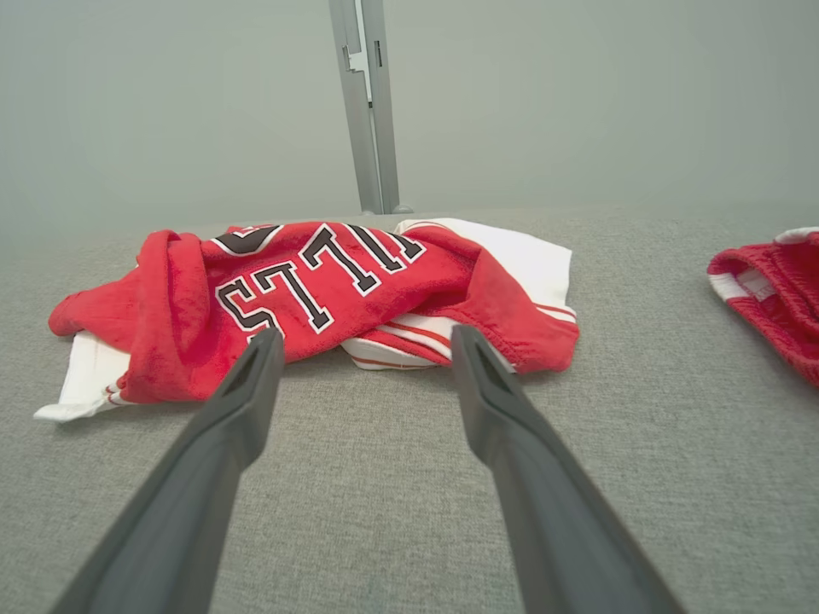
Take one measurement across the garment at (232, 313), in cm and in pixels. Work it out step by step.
Physical span: about 36.9 cm
Endpoints: (53, 332), (567, 279)
Span in the image = sqrt((567 - 53)^2 + (332 - 279)^2) = 517 px
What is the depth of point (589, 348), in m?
0.235
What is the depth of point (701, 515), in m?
0.160
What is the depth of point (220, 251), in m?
0.266
